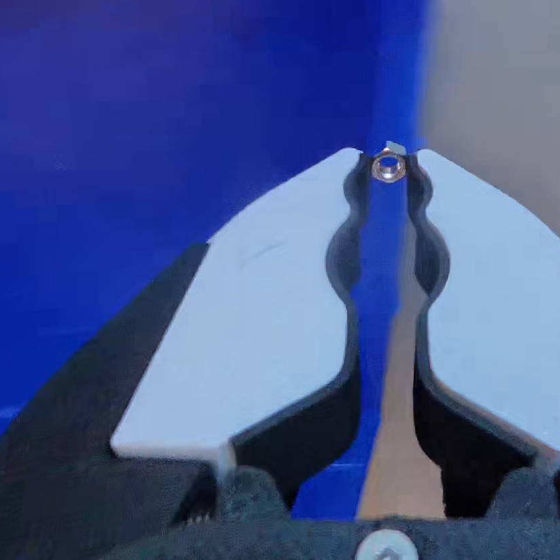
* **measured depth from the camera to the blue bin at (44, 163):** 26.3 centimetres
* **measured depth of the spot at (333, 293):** 8.6 centimetres
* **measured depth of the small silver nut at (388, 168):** 13.4 centimetres
